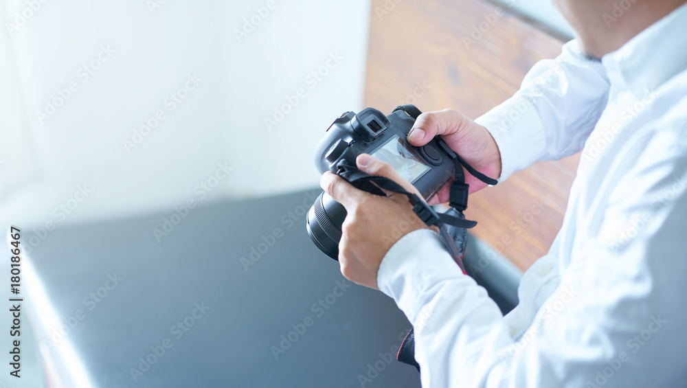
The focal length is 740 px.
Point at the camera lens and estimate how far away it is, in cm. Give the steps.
Location: (326, 224)
Edges: (323, 191), (330, 257)
Size in the image = sqrt((330 - 323)^2 + (257 - 191)^2) = 66 px
True size: about 6.7 cm
Depth = focal length * true size / size in the image = 740 * 6.7 / 66 = 75.1 cm
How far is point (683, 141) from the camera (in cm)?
58.1
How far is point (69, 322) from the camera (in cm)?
84.4
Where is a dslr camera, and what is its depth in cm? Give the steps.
Location: (383, 148)
Edges: (307, 215), (439, 137)
Size in the image = sqrt((439 - 307)^2 + (215 - 137)^2) = 153 px
True size: about 15.7 cm
Depth = focal length * true size / size in the image = 740 * 15.7 / 153 = 75.9 cm
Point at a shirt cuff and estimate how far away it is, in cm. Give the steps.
Location: (415, 270)
Edges: (393, 299), (438, 235)
Size in the image = sqrt((438 - 393)^2 + (299 - 235)^2) = 78 px
True size: about 7.0 cm
Depth = focal length * true size / size in the image = 740 * 7.0 / 78 = 66.4 cm
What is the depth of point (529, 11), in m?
1.02
